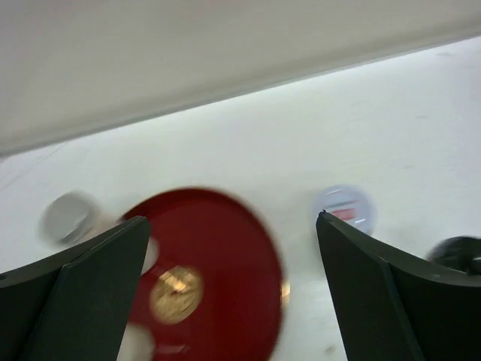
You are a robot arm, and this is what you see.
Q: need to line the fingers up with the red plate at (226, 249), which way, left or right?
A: left
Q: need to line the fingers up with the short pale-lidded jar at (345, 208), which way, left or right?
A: right
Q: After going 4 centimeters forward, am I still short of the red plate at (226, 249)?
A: yes
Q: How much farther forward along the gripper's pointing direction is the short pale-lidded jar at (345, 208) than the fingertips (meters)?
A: 0.086 meters
